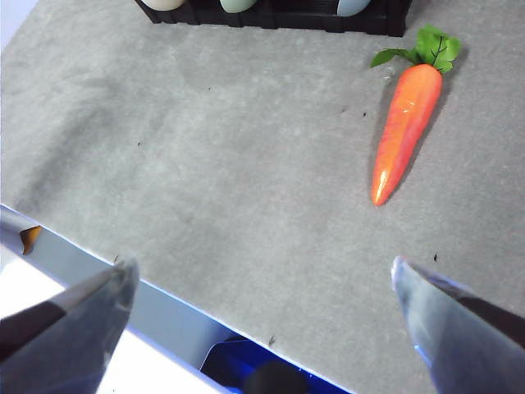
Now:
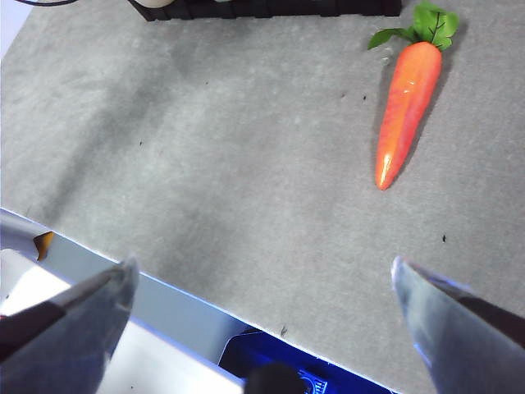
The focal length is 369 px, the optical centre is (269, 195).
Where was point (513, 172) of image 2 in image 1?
[505, 197]
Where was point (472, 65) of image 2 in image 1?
[470, 90]
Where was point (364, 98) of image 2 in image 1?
[364, 114]
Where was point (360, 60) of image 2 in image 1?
[362, 77]
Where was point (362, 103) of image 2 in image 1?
[361, 119]
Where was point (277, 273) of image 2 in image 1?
[269, 283]
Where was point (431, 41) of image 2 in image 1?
[433, 64]
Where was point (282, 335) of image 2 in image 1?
[270, 345]
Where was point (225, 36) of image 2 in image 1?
[230, 44]
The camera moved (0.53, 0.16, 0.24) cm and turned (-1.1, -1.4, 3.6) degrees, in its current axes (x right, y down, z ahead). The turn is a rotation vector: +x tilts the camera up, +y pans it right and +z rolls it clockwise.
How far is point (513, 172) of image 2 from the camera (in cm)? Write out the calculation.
Same point in image 1: (505, 197)
Lens distortion: small
With the camera's turn undone = (505, 197) rotated by (1.1, 1.4, -3.6) degrees = (517, 175)
Parallax in x = 517 − 513 = 4 px, too small to triangulate
Depth by eye ≈ 30.8 cm
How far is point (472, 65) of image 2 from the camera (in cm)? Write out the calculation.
Same point in image 1: (470, 90)
Lens distortion: small
With the camera's turn undone = (470, 90) rotated by (1.1, 1.4, -3.6) degrees = (476, 68)
Parallax in x = 476 − 472 = 4 px, too small to triangulate
Depth by eye ≈ 35.5 cm
